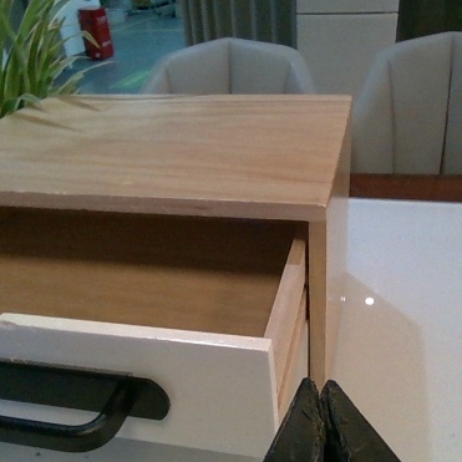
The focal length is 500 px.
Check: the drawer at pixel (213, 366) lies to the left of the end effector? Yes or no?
Yes.
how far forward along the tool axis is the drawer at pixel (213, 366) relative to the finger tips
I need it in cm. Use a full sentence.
Along the tool axis, the drawer at pixel (213, 366) sits beyond the tool tip by 10.1 cm.
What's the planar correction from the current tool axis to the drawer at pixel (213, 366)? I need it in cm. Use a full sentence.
The gripper should go 3.7 cm to the left and 7.6 cm down.
